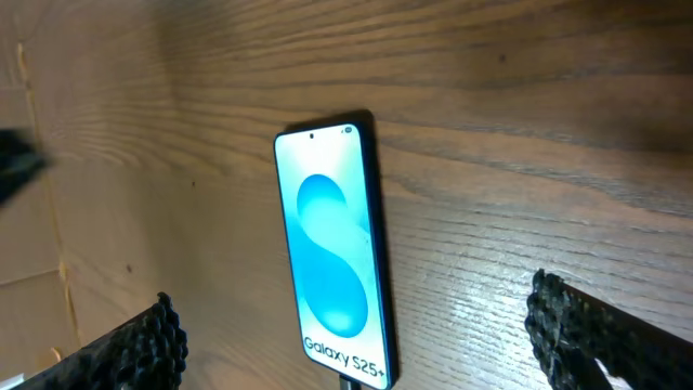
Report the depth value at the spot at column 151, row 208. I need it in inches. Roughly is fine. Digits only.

16

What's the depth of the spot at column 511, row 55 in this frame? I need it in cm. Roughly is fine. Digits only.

14

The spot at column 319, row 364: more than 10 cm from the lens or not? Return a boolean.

true

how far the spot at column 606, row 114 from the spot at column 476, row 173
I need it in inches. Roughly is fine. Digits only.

2

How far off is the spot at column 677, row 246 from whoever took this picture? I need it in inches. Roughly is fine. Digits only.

5

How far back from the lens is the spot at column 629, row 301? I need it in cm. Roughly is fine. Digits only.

13

